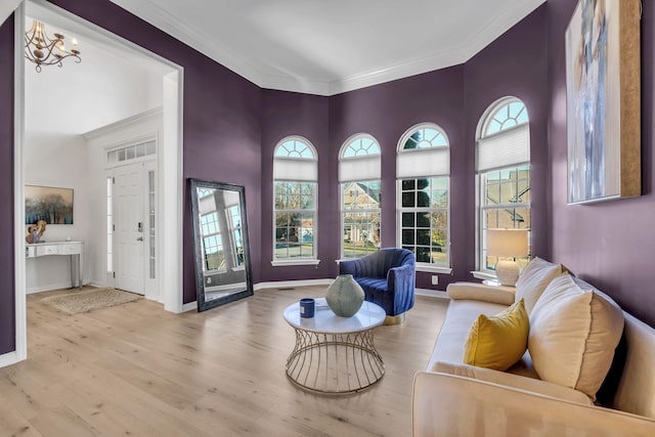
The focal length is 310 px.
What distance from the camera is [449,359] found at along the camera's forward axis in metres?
1.67

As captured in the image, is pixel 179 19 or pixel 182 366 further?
pixel 179 19

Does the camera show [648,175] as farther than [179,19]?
No

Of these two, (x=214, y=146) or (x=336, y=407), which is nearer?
(x=336, y=407)

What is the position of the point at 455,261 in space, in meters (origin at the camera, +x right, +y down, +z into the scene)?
(1.84, 0.62, 4.43)

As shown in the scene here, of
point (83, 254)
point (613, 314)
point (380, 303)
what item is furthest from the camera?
point (83, 254)

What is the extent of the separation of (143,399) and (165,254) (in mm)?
2223

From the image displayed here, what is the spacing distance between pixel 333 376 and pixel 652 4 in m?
2.71

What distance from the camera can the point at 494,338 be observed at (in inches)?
52.3

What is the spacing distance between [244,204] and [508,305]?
3.71 m

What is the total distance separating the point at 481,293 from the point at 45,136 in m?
6.72

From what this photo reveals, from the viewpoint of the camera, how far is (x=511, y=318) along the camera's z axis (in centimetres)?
144

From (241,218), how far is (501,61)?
410 cm

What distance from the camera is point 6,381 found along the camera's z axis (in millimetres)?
2256

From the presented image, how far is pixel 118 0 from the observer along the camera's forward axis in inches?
126

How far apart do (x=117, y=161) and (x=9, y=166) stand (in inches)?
111

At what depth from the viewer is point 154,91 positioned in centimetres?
593

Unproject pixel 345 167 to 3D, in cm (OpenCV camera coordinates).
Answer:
(31, -89, 539)

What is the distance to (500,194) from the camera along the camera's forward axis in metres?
3.97

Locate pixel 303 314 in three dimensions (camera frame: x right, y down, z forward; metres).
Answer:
(-0.18, 0.74, 2.36)

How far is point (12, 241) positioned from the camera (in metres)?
2.53

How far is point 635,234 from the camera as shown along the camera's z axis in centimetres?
145

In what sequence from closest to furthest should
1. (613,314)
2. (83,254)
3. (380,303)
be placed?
(613,314)
(380,303)
(83,254)
